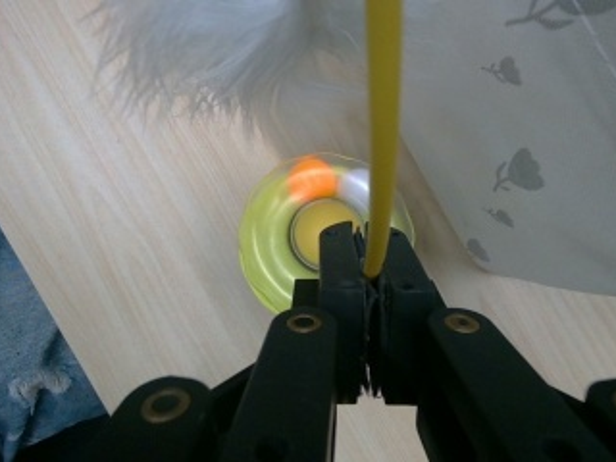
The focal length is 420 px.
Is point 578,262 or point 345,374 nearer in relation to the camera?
point 345,374

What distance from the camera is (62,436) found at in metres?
0.341

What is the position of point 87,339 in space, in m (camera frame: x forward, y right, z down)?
(0.283, -0.146, 0.072)

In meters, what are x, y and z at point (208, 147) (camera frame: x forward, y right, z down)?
(0.287, -0.067, -0.057)

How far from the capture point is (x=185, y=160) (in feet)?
0.940

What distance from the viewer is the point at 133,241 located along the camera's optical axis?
0.933ft

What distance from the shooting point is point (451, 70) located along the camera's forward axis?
184 mm

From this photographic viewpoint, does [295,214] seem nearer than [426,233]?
Yes

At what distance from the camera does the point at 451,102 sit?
0.651 ft

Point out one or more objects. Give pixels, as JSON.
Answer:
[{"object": "feather wand", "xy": [384, 124]}]

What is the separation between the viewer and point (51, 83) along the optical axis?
0.938ft

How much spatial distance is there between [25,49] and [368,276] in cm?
31.0

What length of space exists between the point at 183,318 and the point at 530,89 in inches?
9.44

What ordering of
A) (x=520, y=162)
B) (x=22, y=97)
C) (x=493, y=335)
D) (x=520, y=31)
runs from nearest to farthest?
(x=493, y=335)
(x=520, y=31)
(x=520, y=162)
(x=22, y=97)

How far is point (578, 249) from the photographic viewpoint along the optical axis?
0.559ft

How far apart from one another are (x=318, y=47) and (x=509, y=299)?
0.723 feet

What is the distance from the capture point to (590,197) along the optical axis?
5.74 inches

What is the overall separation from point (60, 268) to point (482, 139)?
27.1 cm
